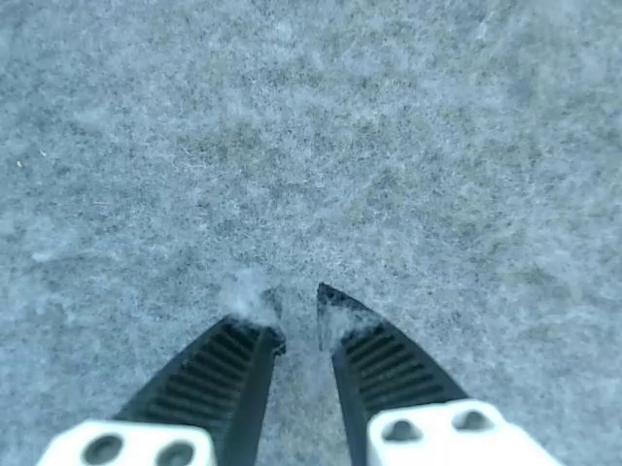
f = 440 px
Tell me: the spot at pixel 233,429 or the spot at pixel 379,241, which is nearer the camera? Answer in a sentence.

Out of the spot at pixel 233,429 and the spot at pixel 379,241, closest to the camera is the spot at pixel 233,429.

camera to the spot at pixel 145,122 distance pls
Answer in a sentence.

The z-distance from the camera to the spot at pixel 145,122 is 0.143 metres.

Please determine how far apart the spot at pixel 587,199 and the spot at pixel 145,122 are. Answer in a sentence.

The distance separating the spot at pixel 587,199 and the spot at pixel 145,122 is roughly 0.138 metres.

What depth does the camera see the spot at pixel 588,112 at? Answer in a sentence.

Looking through the camera, the spot at pixel 588,112 is about 0.130 metres away.

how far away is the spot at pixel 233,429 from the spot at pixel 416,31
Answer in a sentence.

The spot at pixel 416,31 and the spot at pixel 233,429 are 0.122 metres apart.

